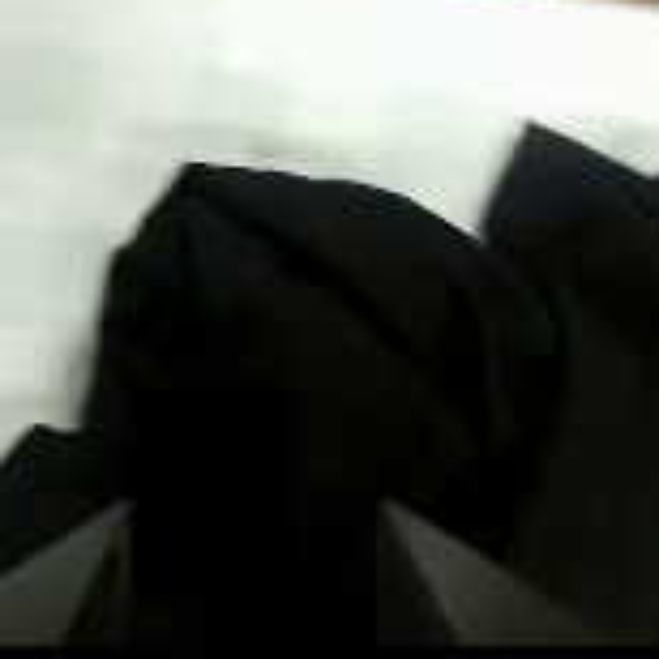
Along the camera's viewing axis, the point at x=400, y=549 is 0.17 meters out.
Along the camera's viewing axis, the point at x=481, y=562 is 0.16 meters out.
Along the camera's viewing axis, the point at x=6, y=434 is 0.34 meters out.
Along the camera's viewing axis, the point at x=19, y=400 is 0.35 meters out.
